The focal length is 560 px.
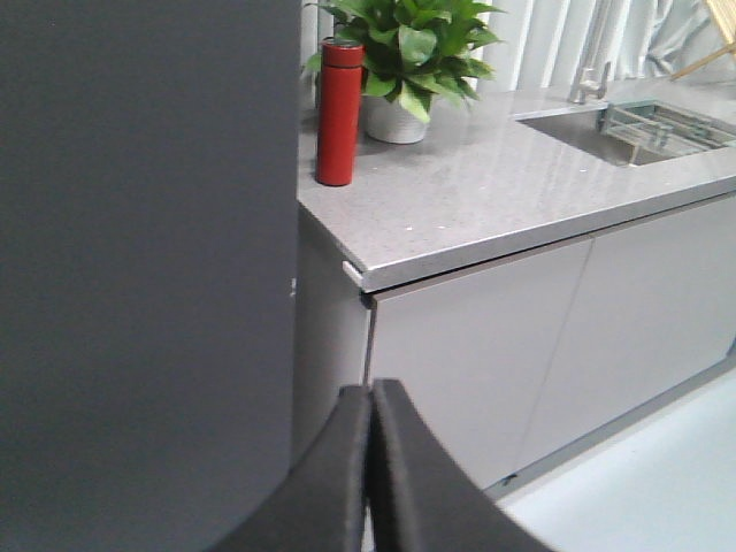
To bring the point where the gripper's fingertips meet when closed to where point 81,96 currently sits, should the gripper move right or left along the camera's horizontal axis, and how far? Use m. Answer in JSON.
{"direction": "left", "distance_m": 0.227}

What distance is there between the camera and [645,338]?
56.74 inches

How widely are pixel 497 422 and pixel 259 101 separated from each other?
2.988ft

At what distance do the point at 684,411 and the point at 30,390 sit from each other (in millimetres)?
1920

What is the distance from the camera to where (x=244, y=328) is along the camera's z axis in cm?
63.0

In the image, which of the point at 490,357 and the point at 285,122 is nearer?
the point at 285,122

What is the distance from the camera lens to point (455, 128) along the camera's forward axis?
1.294 metres

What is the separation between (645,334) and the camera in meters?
1.426

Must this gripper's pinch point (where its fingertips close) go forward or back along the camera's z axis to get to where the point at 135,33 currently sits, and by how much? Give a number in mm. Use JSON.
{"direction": "forward", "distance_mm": 328}

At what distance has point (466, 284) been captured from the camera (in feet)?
3.017

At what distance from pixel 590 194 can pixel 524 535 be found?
1079 millimetres

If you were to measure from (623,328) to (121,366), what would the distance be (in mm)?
1150

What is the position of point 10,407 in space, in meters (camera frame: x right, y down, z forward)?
(-0.328, 0.130, 0.515)

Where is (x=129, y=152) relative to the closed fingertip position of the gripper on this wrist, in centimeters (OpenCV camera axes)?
(-20.7, -12.7, 36.4)

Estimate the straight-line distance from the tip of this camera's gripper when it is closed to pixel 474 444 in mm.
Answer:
1145

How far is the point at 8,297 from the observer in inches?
18.73

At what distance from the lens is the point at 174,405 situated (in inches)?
24.39

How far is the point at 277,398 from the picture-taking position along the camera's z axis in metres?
0.699

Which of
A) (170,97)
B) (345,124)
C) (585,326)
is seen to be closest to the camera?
(170,97)

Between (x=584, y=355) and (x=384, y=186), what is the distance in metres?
0.655

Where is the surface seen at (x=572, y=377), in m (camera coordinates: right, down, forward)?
(0.459, 0.262, 1.303)

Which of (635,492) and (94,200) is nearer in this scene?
(94,200)

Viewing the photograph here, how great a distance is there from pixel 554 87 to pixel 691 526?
1224 millimetres

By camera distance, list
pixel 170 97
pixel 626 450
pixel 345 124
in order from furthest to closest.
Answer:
pixel 626 450 > pixel 345 124 > pixel 170 97

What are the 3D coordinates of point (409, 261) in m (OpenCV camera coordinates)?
(0.053, -0.003, 0.798)

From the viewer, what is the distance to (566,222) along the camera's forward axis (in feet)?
3.134

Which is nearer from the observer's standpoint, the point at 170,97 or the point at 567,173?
the point at 170,97
